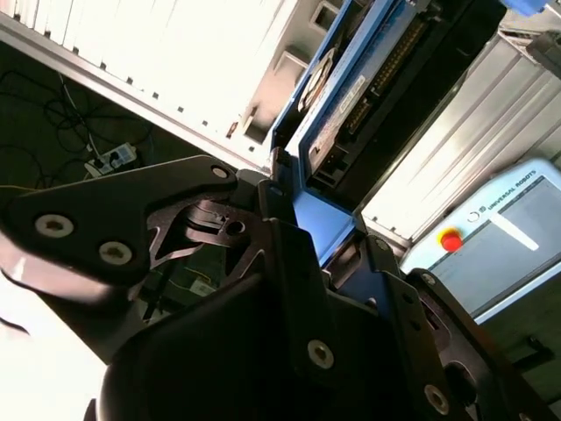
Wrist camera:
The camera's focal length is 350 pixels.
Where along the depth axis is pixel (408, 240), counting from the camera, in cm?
Its depth is about 61.1 cm.

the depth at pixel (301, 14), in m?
Roughly 0.437 m from the viewpoint.

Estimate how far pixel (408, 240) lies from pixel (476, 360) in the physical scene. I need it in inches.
About 21.3 in.

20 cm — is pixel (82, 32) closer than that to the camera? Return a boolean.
false

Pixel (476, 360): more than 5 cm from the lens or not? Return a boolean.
true

